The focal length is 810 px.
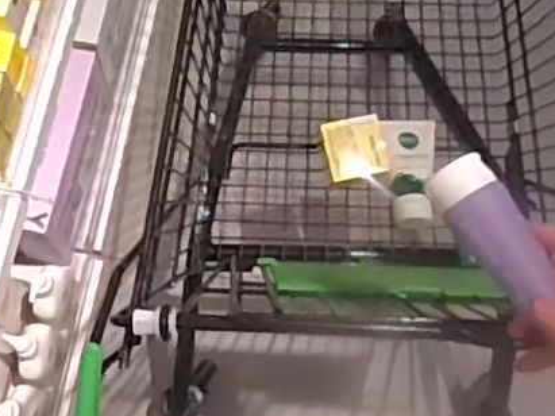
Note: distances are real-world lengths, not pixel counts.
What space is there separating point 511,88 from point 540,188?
147 mm

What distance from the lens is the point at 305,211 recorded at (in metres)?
1.03

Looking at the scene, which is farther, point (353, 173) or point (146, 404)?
point (146, 404)

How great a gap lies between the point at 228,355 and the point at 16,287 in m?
0.35

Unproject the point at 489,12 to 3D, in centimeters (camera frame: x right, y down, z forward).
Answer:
(27.7, -25.8, 109.6)

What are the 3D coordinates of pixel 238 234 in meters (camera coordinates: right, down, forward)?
(-0.050, 0.032, 1.009)

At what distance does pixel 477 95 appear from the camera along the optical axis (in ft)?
3.60

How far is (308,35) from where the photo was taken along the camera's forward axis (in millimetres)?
1092

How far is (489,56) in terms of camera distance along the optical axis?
3.585 ft

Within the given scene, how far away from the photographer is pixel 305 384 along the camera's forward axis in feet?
4.28

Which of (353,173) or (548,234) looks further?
(353,173)

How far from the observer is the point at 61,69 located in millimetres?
1069

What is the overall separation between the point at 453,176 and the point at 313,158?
0.50 metres

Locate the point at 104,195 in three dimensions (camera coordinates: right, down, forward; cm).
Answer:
(-26.9, -2.0, 123.9)

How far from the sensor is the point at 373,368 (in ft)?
4.30

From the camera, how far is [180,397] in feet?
3.81

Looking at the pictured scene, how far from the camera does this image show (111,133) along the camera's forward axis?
4.193ft

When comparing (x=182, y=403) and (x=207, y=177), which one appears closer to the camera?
(x=207, y=177)

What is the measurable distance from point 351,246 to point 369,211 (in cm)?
4.9

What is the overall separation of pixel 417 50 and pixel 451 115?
100 millimetres

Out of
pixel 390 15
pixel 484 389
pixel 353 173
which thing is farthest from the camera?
pixel 484 389

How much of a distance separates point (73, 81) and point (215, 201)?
0.879 feet

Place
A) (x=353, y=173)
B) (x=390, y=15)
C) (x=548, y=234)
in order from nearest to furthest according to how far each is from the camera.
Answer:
(x=548, y=234) < (x=353, y=173) < (x=390, y=15)
